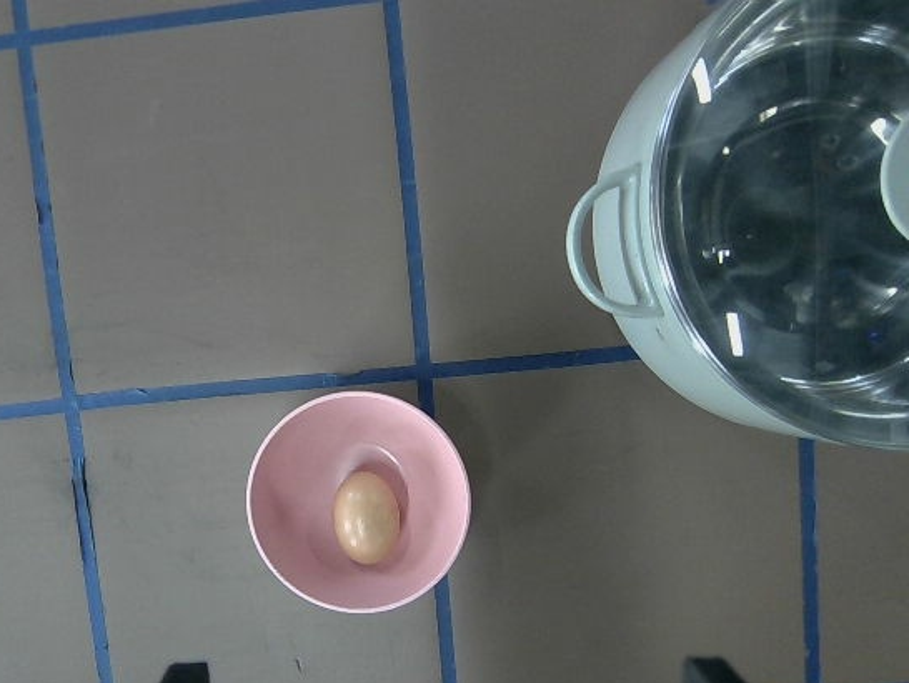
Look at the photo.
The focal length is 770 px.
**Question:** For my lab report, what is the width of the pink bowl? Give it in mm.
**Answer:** Around 134 millimeters

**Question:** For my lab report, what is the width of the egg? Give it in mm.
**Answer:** Around 41 millimeters

